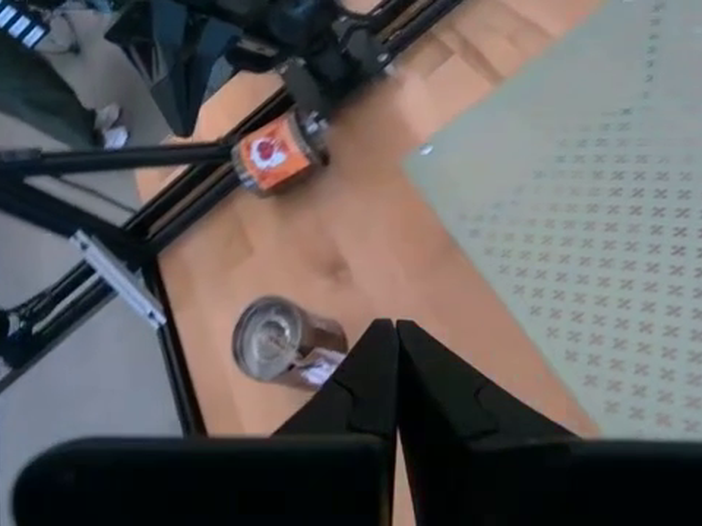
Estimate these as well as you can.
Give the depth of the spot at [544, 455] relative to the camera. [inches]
1.6 inches.
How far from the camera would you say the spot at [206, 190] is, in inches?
25.1 inches.
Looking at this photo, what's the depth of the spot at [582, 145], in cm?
30.0 centimeters.
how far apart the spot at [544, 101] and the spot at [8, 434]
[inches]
94.5 inches.
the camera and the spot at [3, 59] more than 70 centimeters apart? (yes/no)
Yes.
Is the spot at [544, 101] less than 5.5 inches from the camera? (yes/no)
No.
